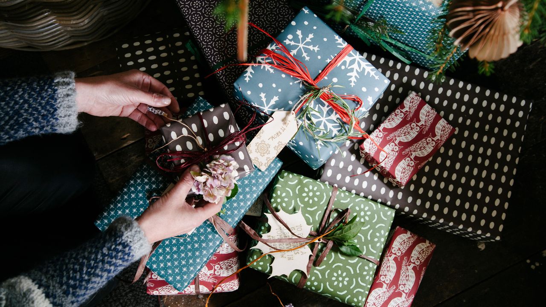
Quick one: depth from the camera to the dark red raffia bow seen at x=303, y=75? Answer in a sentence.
The estimated depth of the dark red raffia bow seen at x=303, y=75 from the camera is 639 mm.
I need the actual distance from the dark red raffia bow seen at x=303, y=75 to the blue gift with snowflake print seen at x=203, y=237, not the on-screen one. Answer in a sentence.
The distance from the dark red raffia bow seen at x=303, y=75 to the blue gift with snowflake print seen at x=203, y=237 is 306 mm.
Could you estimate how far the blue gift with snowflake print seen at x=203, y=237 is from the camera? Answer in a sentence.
The blue gift with snowflake print seen at x=203, y=237 sits 675 mm from the camera.
